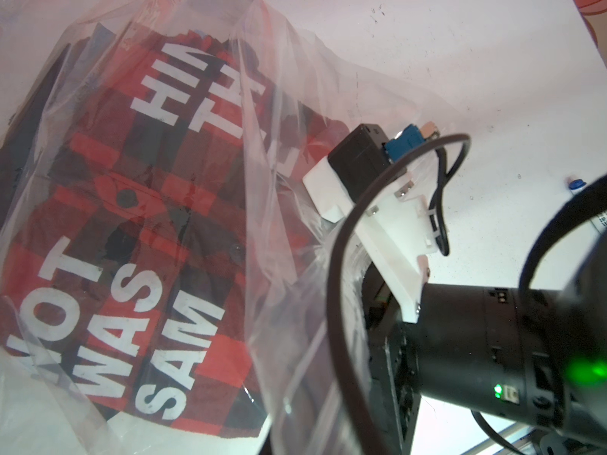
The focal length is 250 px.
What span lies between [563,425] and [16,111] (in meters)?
0.50

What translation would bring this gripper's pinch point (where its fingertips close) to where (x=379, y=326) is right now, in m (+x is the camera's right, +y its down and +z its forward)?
(0.037, -0.006, 0.025)

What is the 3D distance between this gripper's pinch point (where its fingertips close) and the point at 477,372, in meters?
0.08

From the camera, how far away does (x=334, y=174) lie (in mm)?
139

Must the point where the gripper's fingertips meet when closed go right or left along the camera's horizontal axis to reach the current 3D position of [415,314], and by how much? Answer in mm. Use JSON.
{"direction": "right", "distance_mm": 57}

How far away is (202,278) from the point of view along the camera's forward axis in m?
0.21

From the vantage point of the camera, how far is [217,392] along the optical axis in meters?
0.21

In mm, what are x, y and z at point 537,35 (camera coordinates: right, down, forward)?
(353, -271, 382)

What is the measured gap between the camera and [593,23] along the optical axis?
0.42 m

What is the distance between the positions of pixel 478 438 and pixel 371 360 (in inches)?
12.23

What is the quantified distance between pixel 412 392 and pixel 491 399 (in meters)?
0.03

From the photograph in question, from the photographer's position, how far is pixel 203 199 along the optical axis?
216mm

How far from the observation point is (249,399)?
0.734 ft

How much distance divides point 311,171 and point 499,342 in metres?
0.12

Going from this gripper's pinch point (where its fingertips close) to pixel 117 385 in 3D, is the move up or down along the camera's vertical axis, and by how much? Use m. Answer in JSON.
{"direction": "down", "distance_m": 0.071}

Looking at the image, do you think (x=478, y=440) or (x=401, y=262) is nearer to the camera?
(x=401, y=262)

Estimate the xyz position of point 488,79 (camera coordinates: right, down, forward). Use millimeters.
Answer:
(264, -198, 362)

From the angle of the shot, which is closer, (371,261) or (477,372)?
(477,372)

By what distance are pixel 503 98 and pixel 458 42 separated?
98mm

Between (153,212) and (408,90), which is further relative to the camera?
(408,90)

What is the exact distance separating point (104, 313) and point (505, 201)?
0.46 meters

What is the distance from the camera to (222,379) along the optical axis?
21.4cm

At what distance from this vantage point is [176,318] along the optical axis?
205 millimetres

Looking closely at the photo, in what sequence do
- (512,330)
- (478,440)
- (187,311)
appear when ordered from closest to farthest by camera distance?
(512,330), (187,311), (478,440)

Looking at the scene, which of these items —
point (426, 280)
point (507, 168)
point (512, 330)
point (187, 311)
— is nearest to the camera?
point (512, 330)

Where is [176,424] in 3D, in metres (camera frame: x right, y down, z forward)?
(-0.109, 0.158, 0.218)

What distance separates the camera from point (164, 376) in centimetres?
20.7
